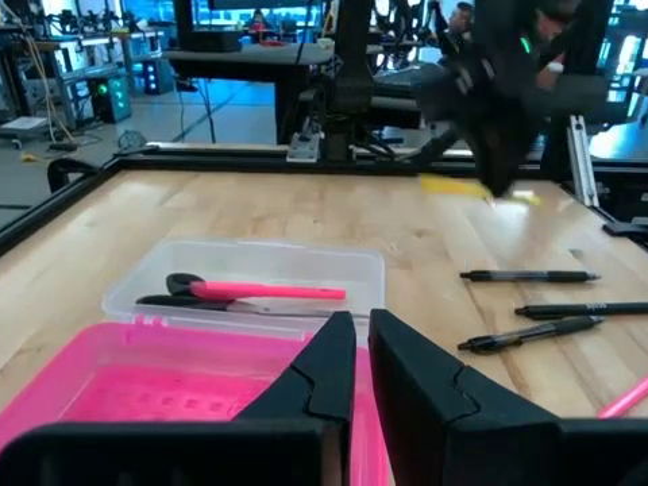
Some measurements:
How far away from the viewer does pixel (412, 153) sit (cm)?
Pixel (412, 153) lies at roughly 73.9 centimeters from the camera.
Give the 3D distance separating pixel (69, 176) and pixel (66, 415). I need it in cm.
Pixel (66, 415) lies at a distance from pixel (69, 176) of about 49.9 centimeters.
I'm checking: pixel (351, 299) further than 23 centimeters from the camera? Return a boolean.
True
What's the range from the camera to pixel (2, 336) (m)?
The camera is separated from pixel (2, 336) by 0.346 meters.
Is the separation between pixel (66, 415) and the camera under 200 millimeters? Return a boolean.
False
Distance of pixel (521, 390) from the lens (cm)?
Pixel (521, 390) appears at a camera distance of 31.0 centimeters.
